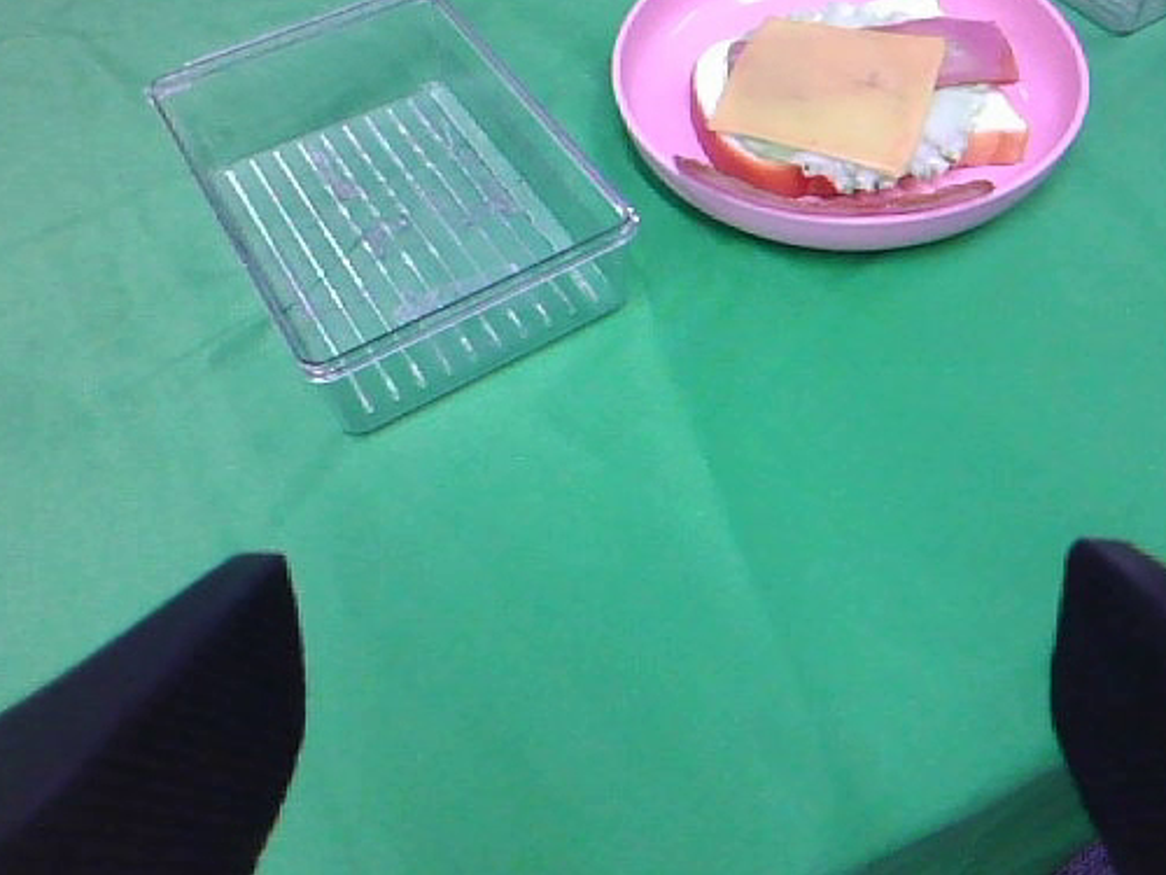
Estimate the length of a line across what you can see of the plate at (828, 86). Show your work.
Physical size ≈ 20.7 cm
Endpoints: (614, 86), (1087, 86)
Apparent size = 1087 - 614 = 473 px
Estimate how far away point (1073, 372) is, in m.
0.441
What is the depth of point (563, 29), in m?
0.585
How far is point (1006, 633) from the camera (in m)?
0.374
